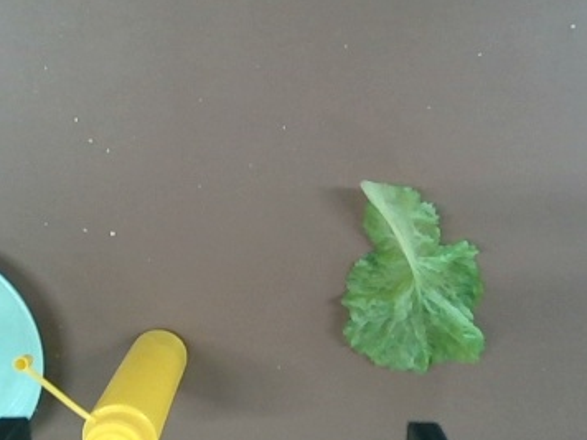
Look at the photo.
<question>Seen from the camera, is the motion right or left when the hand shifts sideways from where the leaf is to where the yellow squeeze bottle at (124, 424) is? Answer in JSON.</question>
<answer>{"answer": "left"}</answer>
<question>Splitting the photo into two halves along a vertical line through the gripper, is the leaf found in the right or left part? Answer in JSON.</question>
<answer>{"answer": "right"}</answer>
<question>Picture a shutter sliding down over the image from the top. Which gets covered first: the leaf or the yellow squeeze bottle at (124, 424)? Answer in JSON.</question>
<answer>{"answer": "the leaf"}</answer>
